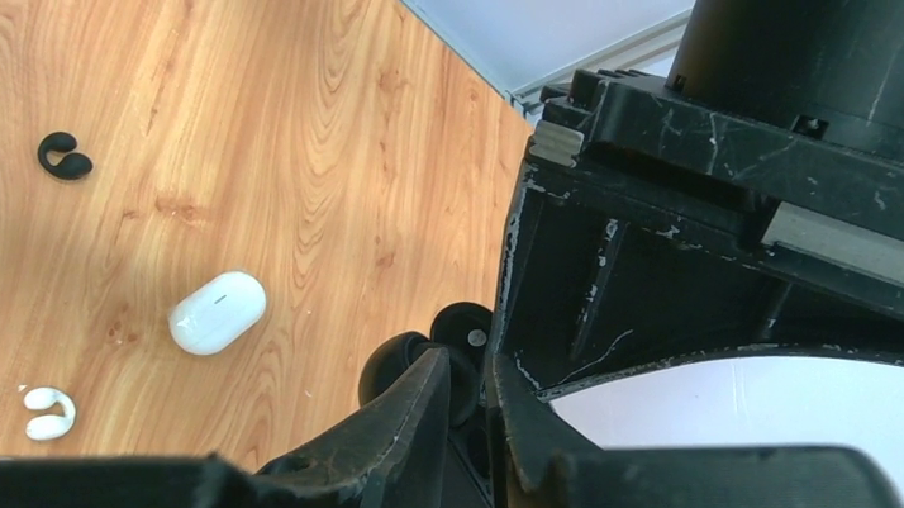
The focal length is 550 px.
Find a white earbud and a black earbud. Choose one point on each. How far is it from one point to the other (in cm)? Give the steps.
White earbud: pixel (50, 425), depth ≈ 29.1 cm
Black earbud: pixel (75, 165), depth ≈ 31.6 cm
Offset in the image plane ≈ 14.7 cm
Depth offset = 31.6 − 29.1 = 2.5 cm
Total distance = √(offset in the image plane² + depth offset²) = √(14.7² + 2.5²) = 14.9 cm
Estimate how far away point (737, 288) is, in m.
0.121
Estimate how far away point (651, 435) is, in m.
0.550
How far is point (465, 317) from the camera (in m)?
0.163
